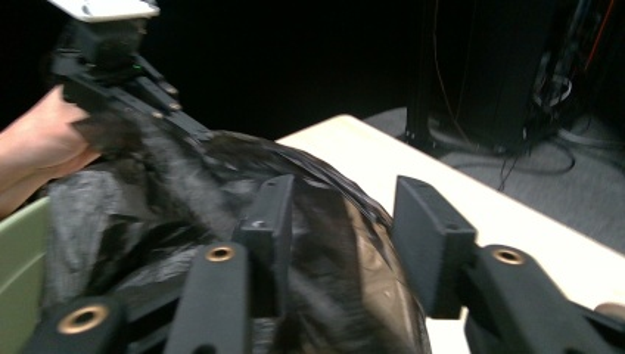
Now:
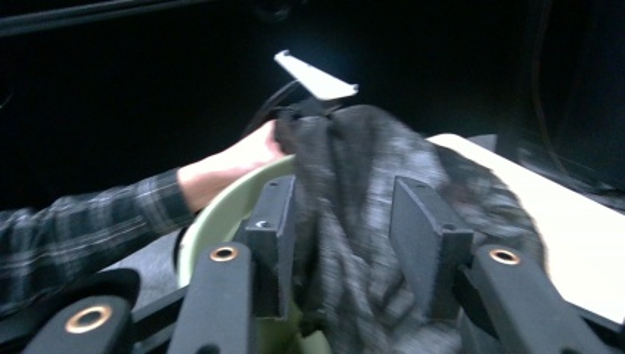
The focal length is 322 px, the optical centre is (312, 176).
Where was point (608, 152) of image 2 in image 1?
[499, 119]
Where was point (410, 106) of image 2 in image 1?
[323, 86]
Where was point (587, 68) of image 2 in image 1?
[478, 42]
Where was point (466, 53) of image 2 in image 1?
[372, 30]
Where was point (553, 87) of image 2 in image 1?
[452, 61]
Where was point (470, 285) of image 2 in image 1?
on the gripper
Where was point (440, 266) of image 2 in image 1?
on the gripper
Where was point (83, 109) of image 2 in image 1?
out of view
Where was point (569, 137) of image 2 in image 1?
[469, 107]
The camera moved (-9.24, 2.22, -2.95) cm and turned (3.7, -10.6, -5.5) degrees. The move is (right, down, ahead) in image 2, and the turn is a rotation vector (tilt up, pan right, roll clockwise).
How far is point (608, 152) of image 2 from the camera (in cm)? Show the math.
Same point in image 1: (499, 119)
Lens distortion: small
Corrected for the turn = (499, 119) rotated by (-3.7, 10.6, 5.5) degrees = (592, 157)
Shift in x = 592 − 608 = -16 px
Pixels from centre = 592 − 312 = 280 px
Depth = (focal length × move right − pixels from centre × move ahead) ÷ shift = (322 × (-9.24) − 280 × (-2.95)) ÷ (-16) = (-2975.28 − (-826)) ÷ (-16) = -2149.28 ÷ (-16) = 134.3 cm
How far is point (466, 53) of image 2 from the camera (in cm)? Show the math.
Same point in image 1: (372, 30)
Lens distortion: small
Corrected for the turn = (372, 30) rotated by (-3.7, 10.6, 5.5) degrees = (447, 56)
Shift in x = 447 − 466 = -19 px
Pixels from centre = 447 − 312 = 135 px
Depth = (focal length × move right − pixels from centre × move ahead) ÷ shift = (322 × (-9.24) − 135 × (-2.95)) ÷ (-19) = (-2975.28 − (-398.25)) ÷ (-19) = -2577.03 ÷ (-19) = 135.6 cm
